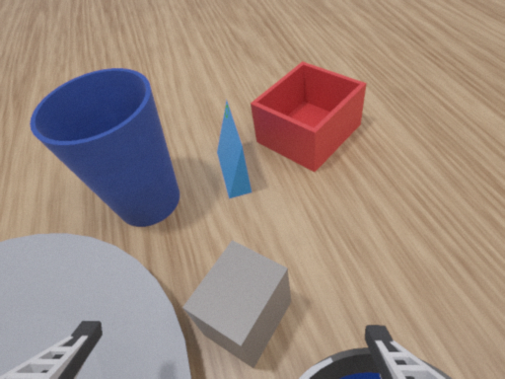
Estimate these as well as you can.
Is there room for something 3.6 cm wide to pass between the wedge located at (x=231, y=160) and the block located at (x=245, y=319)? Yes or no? yes
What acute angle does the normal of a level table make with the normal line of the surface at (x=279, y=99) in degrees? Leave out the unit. 90
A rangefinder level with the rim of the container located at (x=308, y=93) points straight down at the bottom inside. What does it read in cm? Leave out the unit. 3.9
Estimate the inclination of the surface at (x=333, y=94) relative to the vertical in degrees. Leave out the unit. 0
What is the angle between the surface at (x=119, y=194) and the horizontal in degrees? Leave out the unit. 83
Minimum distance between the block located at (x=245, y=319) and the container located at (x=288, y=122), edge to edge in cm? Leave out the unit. 10.2
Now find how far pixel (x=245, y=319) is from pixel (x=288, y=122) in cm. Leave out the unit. 15.0
